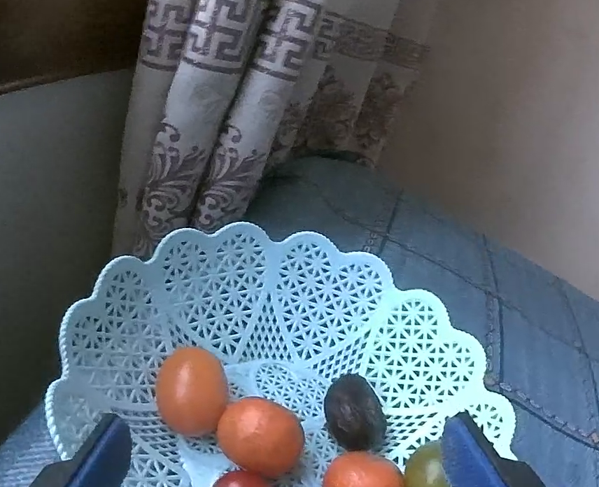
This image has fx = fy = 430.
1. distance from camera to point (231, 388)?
about 218 millimetres
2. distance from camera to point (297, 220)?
about 363 millimetres
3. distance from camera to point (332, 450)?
about 204 millimetres
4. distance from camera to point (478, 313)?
about 353 millimetres
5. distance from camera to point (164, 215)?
about 264 millimetres
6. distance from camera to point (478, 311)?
about 358 millimetres
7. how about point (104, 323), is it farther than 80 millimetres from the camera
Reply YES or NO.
YES
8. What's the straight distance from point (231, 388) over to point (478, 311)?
about 241 millimetres
